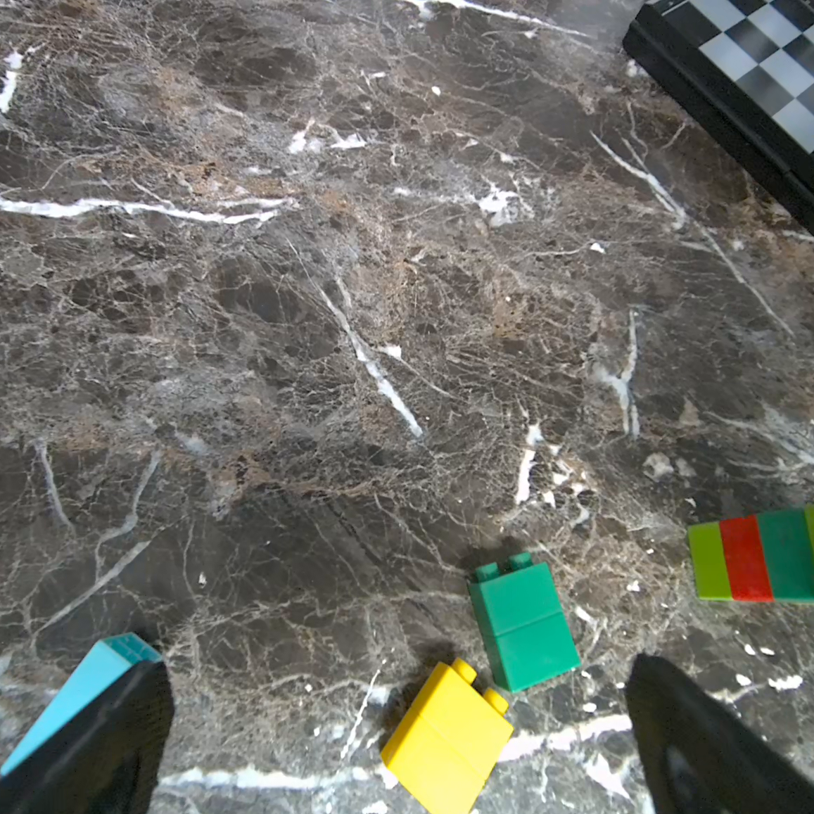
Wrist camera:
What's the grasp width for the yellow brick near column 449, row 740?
approx. 3.5 centimeters
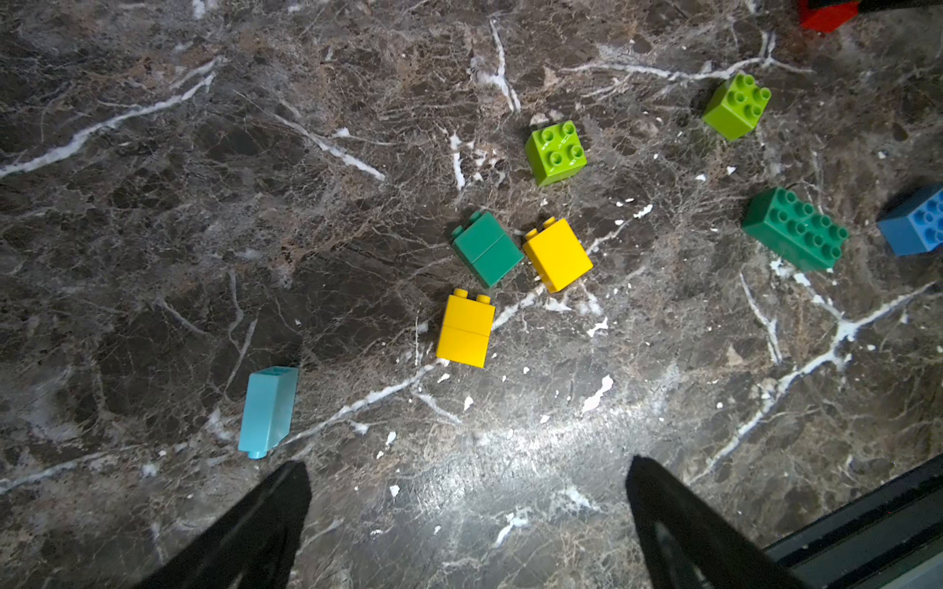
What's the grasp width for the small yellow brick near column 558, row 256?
approx. 3.5 centimeters
